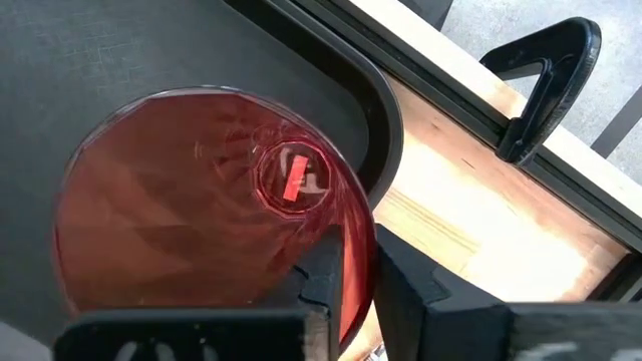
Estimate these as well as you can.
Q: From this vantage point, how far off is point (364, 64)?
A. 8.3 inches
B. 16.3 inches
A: A
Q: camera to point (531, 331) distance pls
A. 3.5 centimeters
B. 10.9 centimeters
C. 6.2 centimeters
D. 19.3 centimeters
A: A
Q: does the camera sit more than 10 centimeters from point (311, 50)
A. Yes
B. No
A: A
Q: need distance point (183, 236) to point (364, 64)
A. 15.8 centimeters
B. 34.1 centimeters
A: A
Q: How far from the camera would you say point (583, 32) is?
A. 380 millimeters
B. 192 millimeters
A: B
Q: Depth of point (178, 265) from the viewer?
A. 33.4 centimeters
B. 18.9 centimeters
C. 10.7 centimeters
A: C
